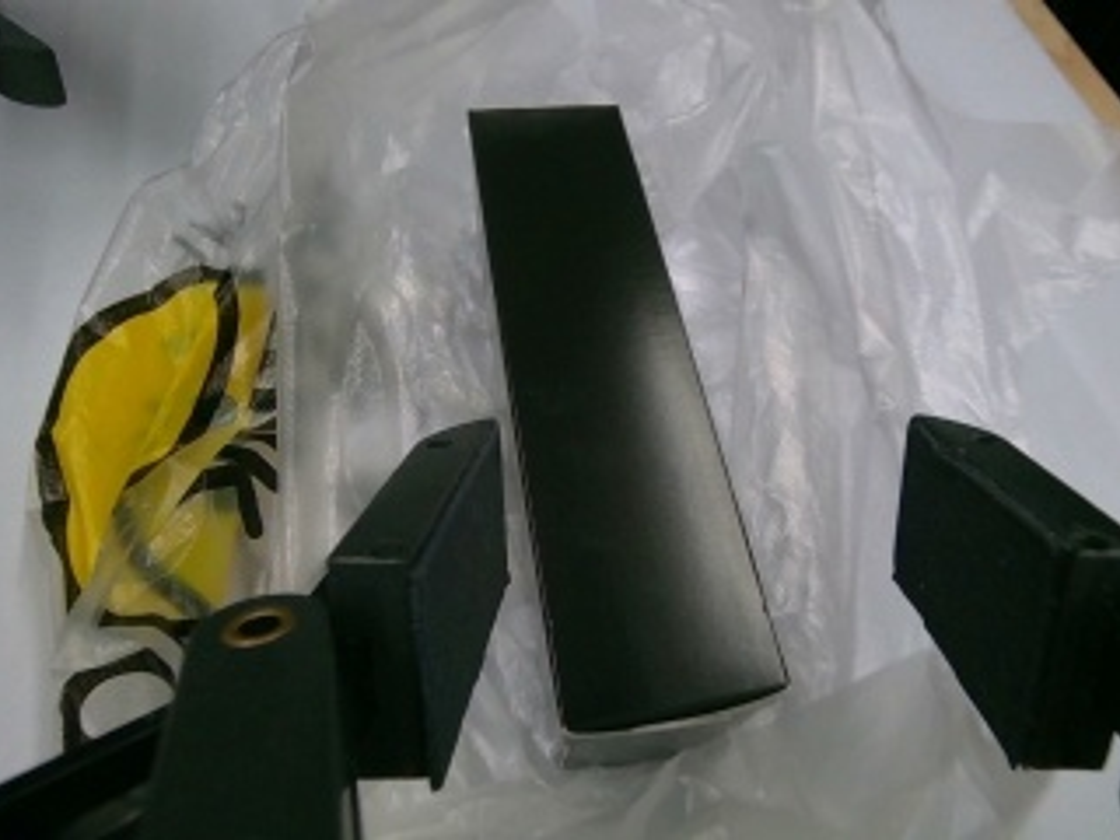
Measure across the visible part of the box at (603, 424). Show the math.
Real size ≈ 4.8 cm
Edges: (517, 442), (706, 404)
Size in the image = sqrt((706 - 517)^2 + (442 - 404)^2) = 193 px
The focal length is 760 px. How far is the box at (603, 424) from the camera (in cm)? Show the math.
Distance = focal length * real size / size in the image = 760 * 4.8 / 193 = 18.9 cm
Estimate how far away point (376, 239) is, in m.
0.249
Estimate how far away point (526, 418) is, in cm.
18.0
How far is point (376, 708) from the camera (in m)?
0.070
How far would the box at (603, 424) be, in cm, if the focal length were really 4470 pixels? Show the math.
Distance = focal length * real size / size in the image = 4470 * 4.8 / 193 = 111.2 cm
